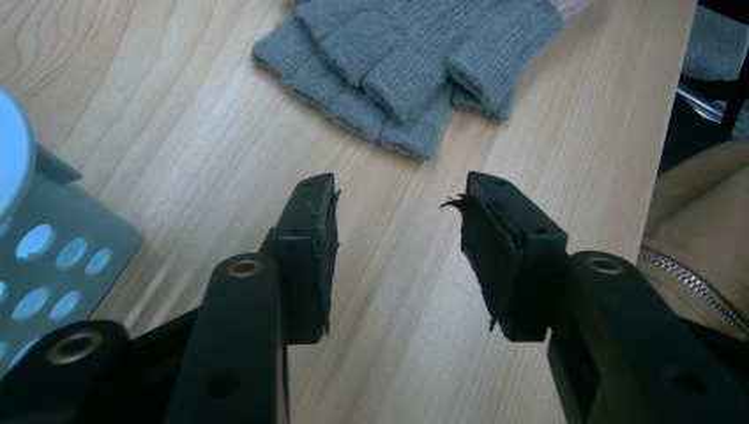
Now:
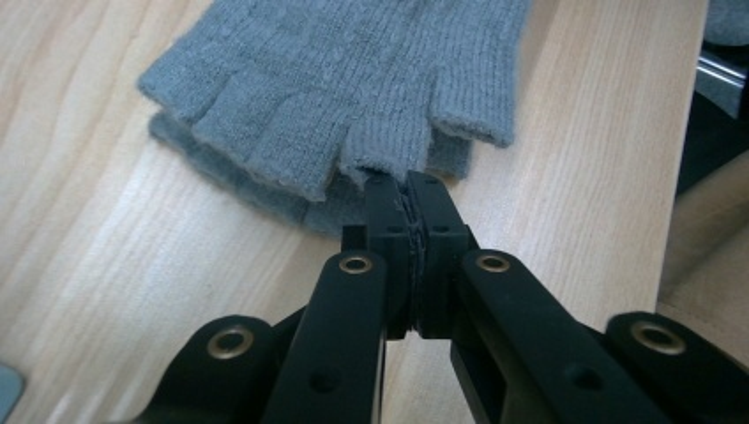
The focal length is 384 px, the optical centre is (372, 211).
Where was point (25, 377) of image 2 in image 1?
[141, 235]
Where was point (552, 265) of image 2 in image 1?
[566, 195]
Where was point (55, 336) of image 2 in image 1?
[163, 208]
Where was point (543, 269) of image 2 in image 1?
[559, 197]
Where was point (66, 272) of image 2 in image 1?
[172, 159]
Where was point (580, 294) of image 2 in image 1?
[587, 219]
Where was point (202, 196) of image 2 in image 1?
[287, 111]
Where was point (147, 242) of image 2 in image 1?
[240, 142]
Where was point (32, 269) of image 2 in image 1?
[144, 153]
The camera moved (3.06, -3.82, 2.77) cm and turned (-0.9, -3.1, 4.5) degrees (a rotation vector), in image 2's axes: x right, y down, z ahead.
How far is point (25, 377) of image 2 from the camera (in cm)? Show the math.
Match in image 1: (141, 235)
Lens distortion: small
With the camera's turn undone = (141, 235) rotated by (0.9, 3.1, -4.5) degrees = (171, 245)
Parallax in x = 171 - 25 = 146 px
Pixels from centre = 171 - 372 = -201 px
Depth = (focal length · move right - pixels from centre · move ahead) / parallax = (384 · 3.06 - (-201) · 2.77) / 146 = (1175.04 - (-556.77)) / 146 = 1731.81 / 146 = 11.9 cm
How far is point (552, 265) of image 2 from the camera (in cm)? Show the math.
Match in image 1: (566, 195)
Lens distortion: small
With the camera's turn undone = (566, 195) rotated by (0.9, 3.1, -4.5) degrees = (591, 172)
Parallax in y = 172 - 265 = -93 px
Pixels from centre = 172 - 211 = -39 px
Depth = (focal length · move down - pixels from centre · move ahead) / parallax = (384 · (-3.82) - (-39) · 2.77) / (-93) = (-1466.88 - (-108.03)) / (-93) = -1358.85 / (-93) = 14.6 cm
